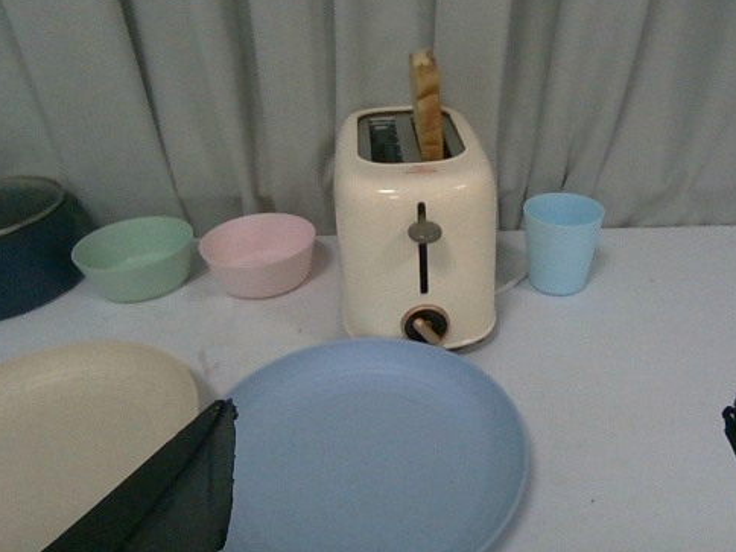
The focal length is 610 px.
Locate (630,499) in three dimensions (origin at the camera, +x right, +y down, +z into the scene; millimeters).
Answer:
(171, 146, 383)

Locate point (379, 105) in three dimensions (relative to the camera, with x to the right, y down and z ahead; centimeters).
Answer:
(1.2, -17.2, 60.9)

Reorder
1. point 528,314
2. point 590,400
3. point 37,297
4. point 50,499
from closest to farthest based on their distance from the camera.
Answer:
point 50,499, point 590,400, point 528,314, point 37,297

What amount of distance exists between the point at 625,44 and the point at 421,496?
1.508 ft

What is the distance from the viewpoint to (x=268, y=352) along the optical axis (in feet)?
1.803

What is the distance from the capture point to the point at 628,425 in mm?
438

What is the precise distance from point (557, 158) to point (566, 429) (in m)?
0.321

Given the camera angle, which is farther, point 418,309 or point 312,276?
point 312,276

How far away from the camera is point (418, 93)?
48.7 centimetres

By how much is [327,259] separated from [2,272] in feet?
1.042

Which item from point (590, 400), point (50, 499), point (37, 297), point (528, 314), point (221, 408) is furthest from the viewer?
point (37, 297)

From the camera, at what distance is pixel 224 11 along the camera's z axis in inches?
22.79

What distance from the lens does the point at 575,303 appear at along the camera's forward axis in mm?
583

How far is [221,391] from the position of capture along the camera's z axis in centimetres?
50.8

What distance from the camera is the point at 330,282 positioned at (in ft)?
2.119

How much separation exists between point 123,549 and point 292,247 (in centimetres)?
61.3

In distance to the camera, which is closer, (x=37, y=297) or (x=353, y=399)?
(x=353, y=399)

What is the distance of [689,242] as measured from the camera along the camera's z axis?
0.670 metres

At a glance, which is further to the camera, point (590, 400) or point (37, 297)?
point (37, 297)

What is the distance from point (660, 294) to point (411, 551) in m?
0.377

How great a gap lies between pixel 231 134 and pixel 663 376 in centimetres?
47.7

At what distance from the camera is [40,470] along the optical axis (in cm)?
44.2

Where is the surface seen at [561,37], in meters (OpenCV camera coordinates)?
(0.187, -0.231, 0.569)
